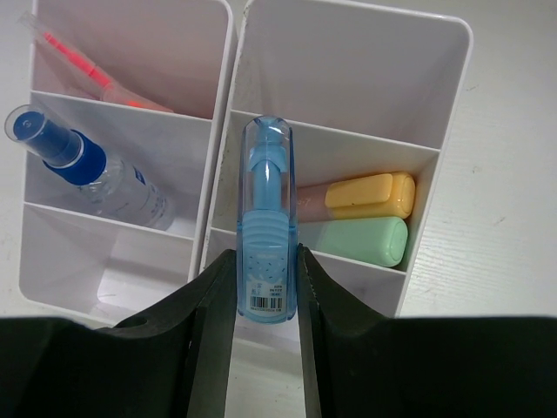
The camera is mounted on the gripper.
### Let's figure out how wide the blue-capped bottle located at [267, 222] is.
0.9 inches

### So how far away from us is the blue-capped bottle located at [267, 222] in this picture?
5.2 inches

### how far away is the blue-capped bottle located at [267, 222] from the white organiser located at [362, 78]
3.5 inches

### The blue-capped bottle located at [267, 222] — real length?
3.2 inches

